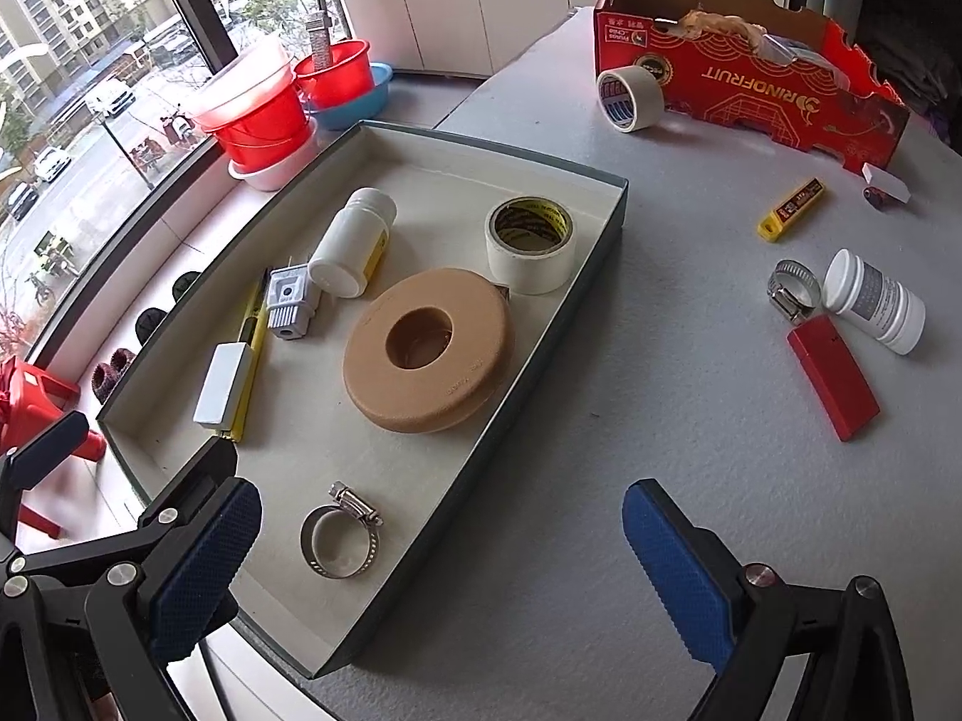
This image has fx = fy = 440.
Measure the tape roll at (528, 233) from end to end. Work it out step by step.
Real size ~ 4.3 cm
Endpoints: (487, 248), (574, 242)
Size in the image = sqrt((574 - 487)**2 + (248 - 242)**2) = 87 px
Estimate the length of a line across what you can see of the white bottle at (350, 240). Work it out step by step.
Real size ~ 3.3 cm
Endpoints: (328, 228), (380, 256)
Size in the image = sqrt((380 - 328)**2 + (256 - 228)**2) = 59 px
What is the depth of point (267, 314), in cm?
25.4
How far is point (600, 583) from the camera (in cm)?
16.0
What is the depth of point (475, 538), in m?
0.181
